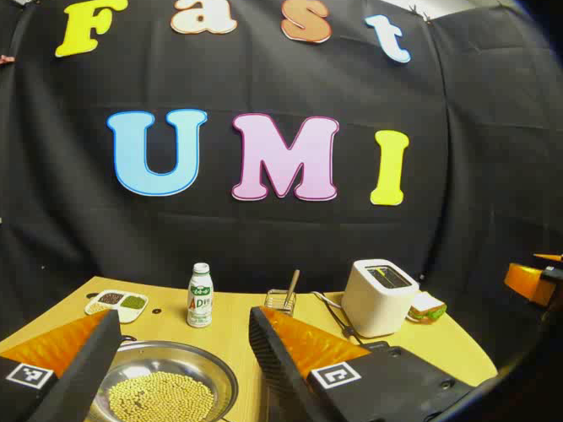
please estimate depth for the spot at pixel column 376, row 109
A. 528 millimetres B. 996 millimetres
B.

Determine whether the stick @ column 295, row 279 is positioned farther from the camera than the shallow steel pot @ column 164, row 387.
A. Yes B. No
A.

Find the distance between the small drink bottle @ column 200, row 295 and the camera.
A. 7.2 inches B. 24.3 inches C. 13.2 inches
B.

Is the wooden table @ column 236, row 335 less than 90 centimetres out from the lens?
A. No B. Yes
B.

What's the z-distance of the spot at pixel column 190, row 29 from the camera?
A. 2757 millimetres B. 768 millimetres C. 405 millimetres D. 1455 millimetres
B.

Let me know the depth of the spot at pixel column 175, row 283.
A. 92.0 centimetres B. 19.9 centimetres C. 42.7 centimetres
A.

